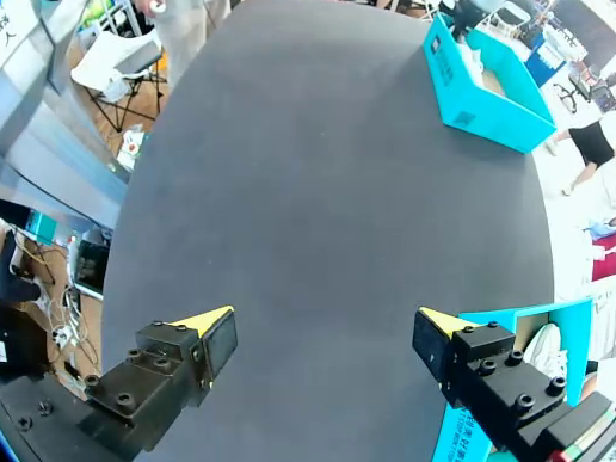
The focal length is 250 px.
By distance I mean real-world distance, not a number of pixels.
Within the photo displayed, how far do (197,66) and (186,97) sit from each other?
0.122m

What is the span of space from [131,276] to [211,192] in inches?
8.44

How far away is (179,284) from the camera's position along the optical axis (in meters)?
0.366

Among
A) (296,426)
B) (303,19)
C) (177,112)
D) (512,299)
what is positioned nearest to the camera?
(296,426)

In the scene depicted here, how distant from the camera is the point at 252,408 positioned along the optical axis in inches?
12.56

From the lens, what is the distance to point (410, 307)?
0.370 m

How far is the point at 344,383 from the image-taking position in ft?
1.102

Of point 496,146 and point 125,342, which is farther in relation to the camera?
point 496,146

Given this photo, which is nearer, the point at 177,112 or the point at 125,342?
the point at 125,342

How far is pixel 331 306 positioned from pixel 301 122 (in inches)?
13.34

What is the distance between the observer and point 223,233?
392mm

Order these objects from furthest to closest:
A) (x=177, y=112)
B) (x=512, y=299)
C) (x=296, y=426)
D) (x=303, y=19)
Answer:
(x=303, y=19)
(x=177, y=112)
(x=512, y=299)
(x=296, y=426)

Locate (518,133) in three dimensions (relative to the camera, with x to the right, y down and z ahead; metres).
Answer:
(0.505, -0.234, 0.412)

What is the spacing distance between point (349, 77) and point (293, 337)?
54.8cm

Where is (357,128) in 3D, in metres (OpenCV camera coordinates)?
(0.095, -0.201, 0.457)

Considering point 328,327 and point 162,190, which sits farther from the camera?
point 162,190

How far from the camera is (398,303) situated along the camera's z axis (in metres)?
0.372

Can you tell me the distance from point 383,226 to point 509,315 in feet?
0.815

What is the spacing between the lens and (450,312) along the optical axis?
14.50 inches

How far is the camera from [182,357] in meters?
0.068

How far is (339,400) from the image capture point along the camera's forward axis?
1.075 ft

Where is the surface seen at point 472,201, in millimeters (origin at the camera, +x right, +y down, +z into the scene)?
(329, -58, 426)

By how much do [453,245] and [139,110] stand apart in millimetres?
1965
